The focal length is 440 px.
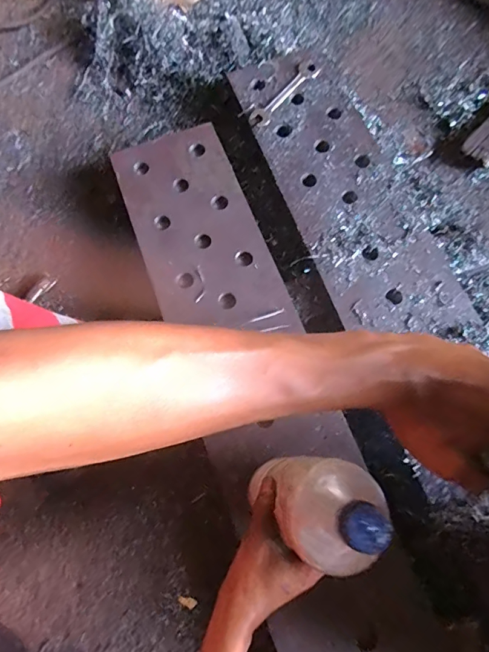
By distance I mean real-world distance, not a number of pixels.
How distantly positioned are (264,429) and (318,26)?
0.854 m

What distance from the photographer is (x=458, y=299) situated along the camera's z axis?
0.675 metres

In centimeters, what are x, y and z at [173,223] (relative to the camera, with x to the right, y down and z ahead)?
(-11.4, -16.6, 71.4)

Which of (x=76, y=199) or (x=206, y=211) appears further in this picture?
(x=76, y=199)

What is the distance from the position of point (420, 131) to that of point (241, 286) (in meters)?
0.512

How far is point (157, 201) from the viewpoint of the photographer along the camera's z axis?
721mm

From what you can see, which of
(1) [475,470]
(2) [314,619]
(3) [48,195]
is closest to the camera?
(1) [475,470]

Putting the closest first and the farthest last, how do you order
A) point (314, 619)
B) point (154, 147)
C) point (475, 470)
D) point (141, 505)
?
point (475, 470) < point (314, 619) < point (141, 505) < point (154, 147)

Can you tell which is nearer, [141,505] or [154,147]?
[141,505]

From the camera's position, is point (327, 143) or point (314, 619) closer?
point (314, 619)

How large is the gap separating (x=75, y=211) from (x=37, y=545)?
0.562 m

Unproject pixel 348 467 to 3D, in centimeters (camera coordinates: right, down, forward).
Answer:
(8.4, 11.4, 35.6)

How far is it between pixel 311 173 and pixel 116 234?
36.3 centimetres

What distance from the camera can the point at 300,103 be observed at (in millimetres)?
781

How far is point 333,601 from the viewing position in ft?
1.819

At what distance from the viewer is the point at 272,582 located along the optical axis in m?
0.414

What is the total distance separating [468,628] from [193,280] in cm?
61.5

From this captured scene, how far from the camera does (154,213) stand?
2.349 ft

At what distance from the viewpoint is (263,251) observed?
2.291 feet

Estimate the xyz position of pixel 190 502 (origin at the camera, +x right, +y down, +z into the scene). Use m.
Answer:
(-0.080, 0.265, 0.661)

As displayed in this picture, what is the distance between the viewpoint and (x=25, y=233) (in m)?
0.818

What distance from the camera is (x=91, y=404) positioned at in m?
0.186

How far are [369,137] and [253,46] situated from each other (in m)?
0.305
